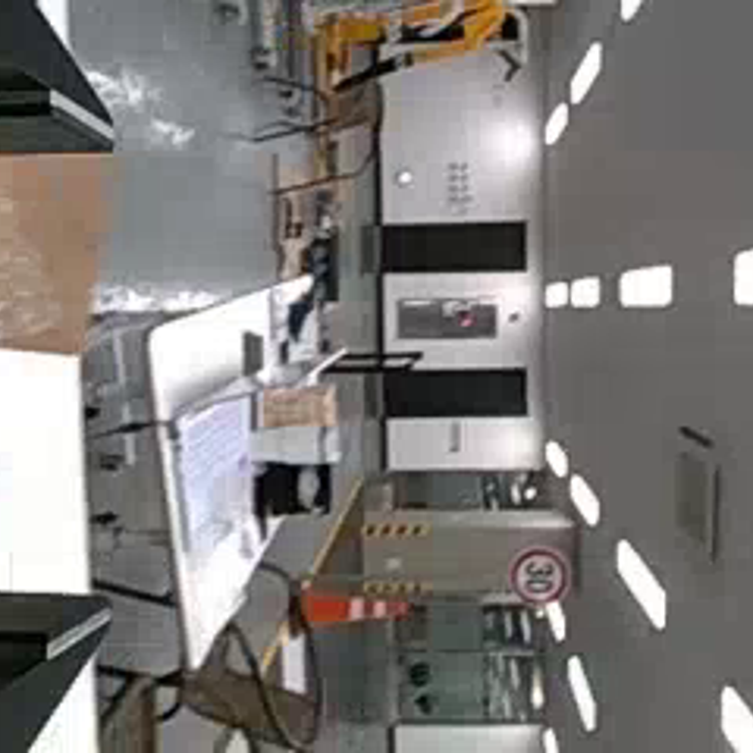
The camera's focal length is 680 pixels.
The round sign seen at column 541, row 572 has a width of 0.41 metres.
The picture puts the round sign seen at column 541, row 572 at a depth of 4.94 metres.
